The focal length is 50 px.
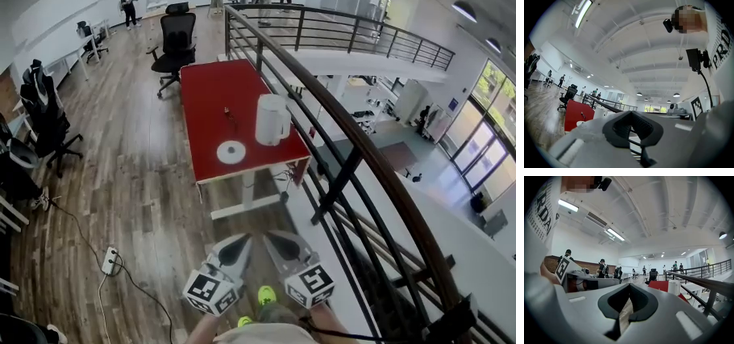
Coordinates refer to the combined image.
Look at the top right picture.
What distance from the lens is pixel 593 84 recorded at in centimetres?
547.6

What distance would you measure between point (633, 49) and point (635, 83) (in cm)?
371.7

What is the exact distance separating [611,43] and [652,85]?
4744 mm

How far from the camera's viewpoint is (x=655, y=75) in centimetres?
361.1

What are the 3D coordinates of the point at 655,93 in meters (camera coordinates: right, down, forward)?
(3.320, 1.167, 5.855)

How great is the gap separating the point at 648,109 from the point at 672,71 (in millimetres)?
4830

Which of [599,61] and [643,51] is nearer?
[643,51]

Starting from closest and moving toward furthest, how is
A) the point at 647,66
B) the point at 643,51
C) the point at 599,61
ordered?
1. the point at 643,51
2. the point at 599,61
3. the point at 647,66

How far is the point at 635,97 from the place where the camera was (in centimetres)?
638.5

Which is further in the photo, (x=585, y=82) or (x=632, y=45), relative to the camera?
(x=585, y=82)

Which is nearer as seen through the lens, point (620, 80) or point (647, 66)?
point (647, 66)

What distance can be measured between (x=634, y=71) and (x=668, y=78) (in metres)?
2.796

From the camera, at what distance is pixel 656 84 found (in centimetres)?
435.2

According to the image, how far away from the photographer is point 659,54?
2083 millimetres

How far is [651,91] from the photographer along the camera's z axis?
5.821 metres

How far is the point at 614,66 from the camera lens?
359.0cm

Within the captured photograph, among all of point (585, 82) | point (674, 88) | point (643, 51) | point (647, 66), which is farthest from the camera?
point (585, 82)

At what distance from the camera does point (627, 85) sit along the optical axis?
16.699 ft

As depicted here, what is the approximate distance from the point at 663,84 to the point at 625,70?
11.987ft

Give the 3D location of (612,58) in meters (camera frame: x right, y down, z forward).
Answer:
(-1.080, -1.694, 2.994)

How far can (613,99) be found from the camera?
5.353 m

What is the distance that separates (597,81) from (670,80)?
23.972 ft

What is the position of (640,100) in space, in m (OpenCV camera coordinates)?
(1.506, 2.135, 6.023)
